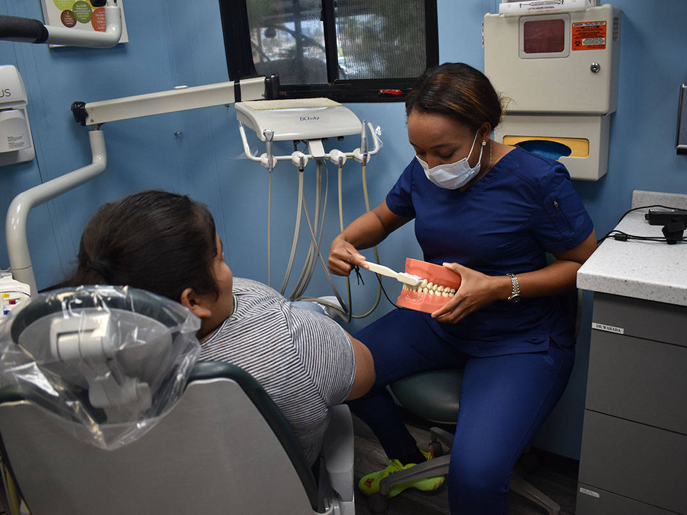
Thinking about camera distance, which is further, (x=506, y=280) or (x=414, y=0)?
(x=414, y=0)

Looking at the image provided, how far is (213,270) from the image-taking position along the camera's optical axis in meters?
0.91

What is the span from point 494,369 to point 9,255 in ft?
4.25

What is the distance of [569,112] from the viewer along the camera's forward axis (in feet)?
4.82

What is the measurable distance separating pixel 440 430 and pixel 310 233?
87cm

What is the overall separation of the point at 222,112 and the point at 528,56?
131 cm

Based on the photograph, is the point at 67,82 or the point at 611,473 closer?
the point at 611,473

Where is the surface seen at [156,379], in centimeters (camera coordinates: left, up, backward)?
(23, -15, -72)

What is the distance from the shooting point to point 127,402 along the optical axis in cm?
71

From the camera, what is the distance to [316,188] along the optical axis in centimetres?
211

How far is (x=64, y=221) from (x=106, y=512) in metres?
1.57

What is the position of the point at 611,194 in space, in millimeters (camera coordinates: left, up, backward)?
(-721, 170, -1563)

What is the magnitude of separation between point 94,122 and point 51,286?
135cm

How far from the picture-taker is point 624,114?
1495mm

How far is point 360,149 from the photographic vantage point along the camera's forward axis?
1.82 meters

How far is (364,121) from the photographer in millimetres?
1807

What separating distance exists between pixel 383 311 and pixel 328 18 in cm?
106

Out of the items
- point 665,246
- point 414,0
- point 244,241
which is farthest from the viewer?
point 244,241

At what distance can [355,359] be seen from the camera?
1.09 meters

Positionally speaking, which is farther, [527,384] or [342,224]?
[342,224]

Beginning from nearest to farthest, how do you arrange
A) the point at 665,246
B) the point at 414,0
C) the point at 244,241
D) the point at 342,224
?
1. the point at 665,246
2. the point at 414,0
3. the point at 342,224
4. the point at 244,241

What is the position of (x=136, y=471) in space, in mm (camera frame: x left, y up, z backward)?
(278, -288, -799)

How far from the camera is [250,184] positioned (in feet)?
7.95
